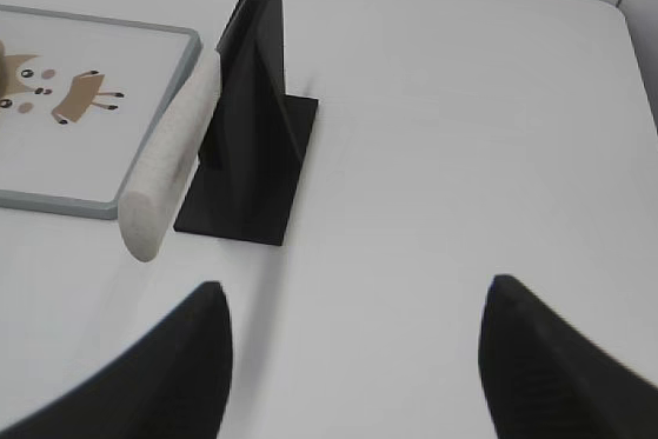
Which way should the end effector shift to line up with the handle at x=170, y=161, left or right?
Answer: left
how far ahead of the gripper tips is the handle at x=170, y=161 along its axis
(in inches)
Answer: 5.8 inches
